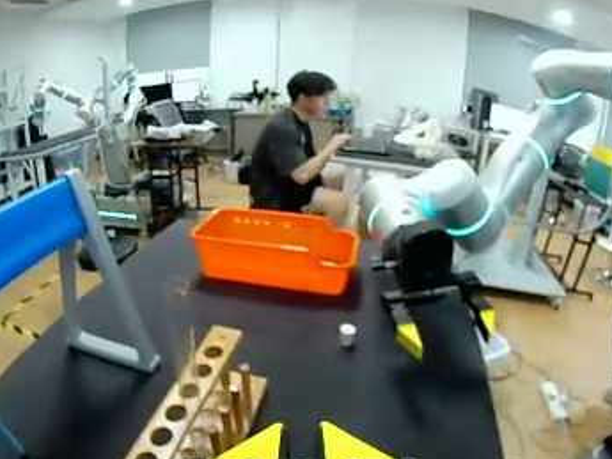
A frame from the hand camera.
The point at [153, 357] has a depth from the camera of 45.4cm.
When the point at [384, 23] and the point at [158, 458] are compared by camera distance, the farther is the point at [384, 23].
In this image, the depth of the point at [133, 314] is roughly 42.7cm.
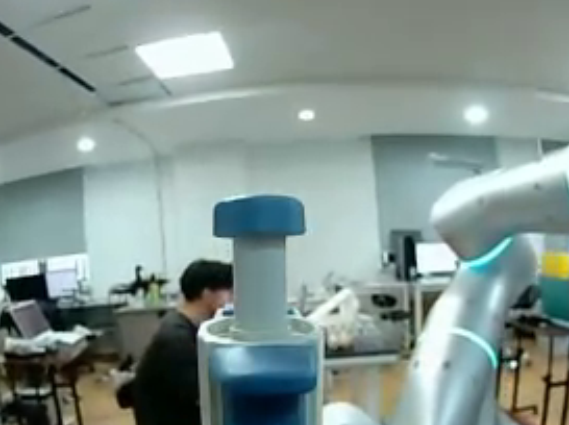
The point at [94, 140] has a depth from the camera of 437.9cm.
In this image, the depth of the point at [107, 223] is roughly 536.0cm.
